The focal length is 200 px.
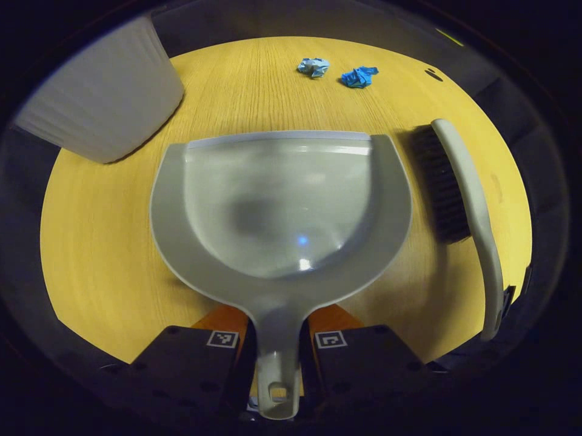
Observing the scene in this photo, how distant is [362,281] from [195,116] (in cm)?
23.8

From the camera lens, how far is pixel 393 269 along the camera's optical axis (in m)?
0.153

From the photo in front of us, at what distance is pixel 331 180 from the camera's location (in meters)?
0.154

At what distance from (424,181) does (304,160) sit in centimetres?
13.1

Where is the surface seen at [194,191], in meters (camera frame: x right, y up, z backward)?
(-0.080, 0.026, -0.147)

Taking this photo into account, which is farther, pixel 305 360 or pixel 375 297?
pixel 375 297

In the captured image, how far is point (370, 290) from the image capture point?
14.9 centimetres

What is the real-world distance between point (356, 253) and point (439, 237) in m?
0.107

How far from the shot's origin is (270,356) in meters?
0.087

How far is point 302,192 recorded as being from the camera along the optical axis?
15.2 cm

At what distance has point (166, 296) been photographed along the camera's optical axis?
140 millimetres

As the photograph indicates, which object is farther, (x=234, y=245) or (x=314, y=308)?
(x=234, y=245)

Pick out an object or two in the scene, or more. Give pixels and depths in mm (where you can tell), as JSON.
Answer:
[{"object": "grey plastic dustpan", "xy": [280, 206], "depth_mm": 150}, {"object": "yellow wooden desktop", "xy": [101, 255]}]

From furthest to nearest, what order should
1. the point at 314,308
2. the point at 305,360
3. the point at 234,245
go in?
the point at 234,245 > the point at 314,308 > the point at 305,360

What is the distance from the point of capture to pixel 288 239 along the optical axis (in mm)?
147

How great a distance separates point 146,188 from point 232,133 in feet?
0.356

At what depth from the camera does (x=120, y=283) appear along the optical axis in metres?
0.138

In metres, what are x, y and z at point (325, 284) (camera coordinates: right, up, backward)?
(0.024, -0.050, -0.121)
